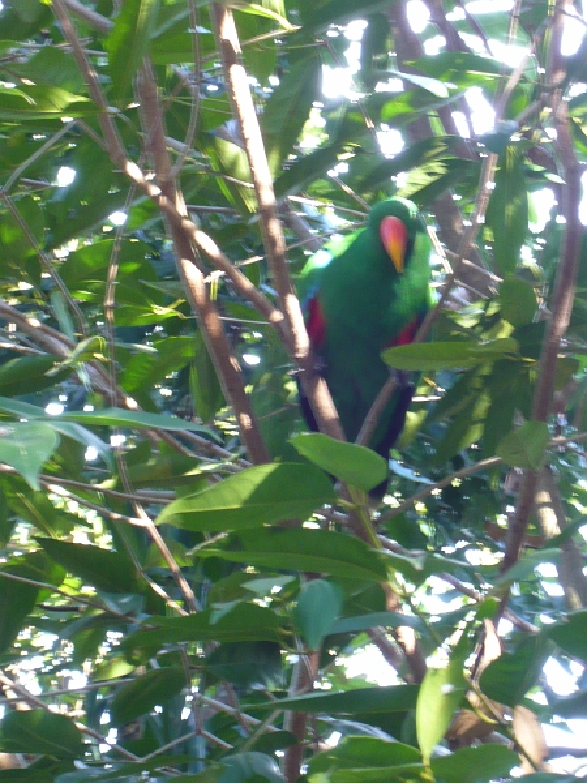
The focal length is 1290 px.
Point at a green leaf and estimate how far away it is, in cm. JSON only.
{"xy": [301, 552], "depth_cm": 112.5}
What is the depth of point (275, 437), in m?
1.584
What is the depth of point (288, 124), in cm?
140.7
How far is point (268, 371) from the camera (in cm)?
167.1
